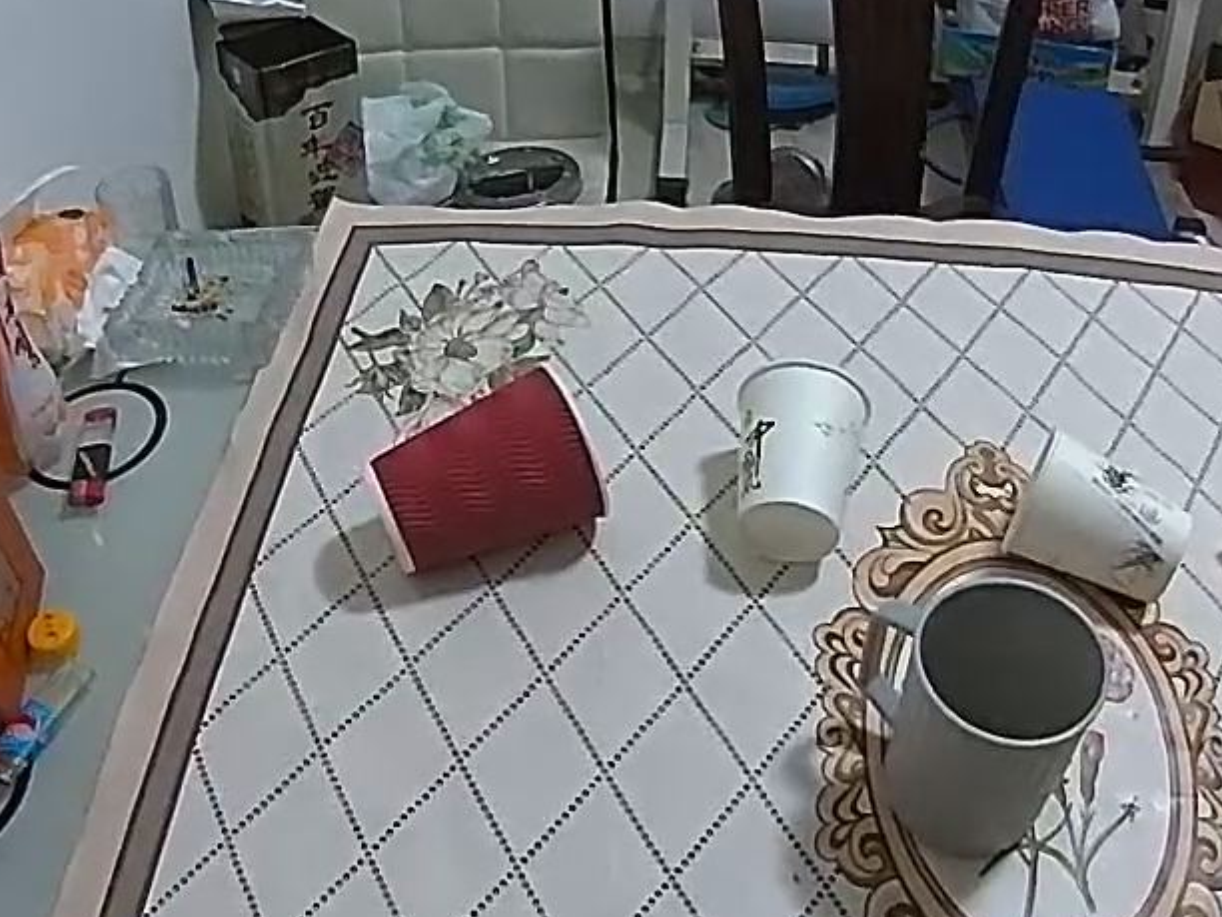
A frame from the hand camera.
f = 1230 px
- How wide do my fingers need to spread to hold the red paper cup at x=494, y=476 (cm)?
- 7.3cm
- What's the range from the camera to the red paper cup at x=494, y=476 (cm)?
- 60.0cm
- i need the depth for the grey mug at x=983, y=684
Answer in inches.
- 19.5in
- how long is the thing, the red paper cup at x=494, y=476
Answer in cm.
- 10.4cm
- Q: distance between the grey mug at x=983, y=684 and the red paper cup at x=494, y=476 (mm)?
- 252mm
